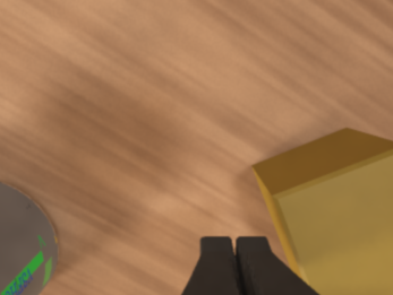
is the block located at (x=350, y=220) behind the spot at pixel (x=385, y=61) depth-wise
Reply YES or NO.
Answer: NO
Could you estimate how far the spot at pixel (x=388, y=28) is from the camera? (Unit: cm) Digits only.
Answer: 11.4
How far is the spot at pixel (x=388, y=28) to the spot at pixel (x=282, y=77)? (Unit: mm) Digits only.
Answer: 36
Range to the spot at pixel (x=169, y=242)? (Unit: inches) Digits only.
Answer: 5.0
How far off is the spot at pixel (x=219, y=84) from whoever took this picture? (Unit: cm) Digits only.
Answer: 11.7
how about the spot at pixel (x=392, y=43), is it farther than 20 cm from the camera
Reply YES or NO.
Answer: NO
